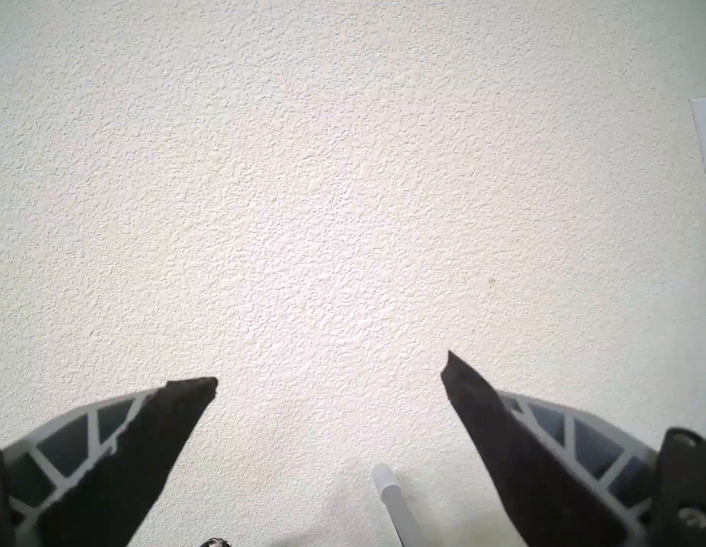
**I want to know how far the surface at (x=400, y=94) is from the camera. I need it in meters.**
Its depth is about 0.287 meters.

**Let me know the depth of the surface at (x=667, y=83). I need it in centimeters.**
Depth: 33.7 centimeters.

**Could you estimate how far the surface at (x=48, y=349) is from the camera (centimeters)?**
That's 25.1 centimeters.

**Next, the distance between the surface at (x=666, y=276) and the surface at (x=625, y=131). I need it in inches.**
I get 6.0 inches.

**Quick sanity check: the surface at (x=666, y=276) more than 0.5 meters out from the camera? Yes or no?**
no

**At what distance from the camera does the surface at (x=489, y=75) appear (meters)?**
Looks like 0.299 meters.

